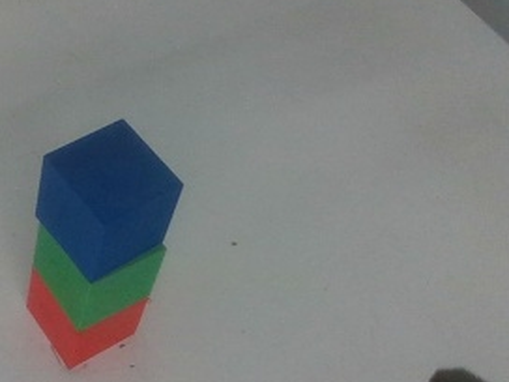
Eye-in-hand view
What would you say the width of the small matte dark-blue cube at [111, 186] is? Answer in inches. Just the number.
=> 2.7
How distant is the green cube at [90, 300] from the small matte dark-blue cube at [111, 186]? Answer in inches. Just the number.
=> 2.8
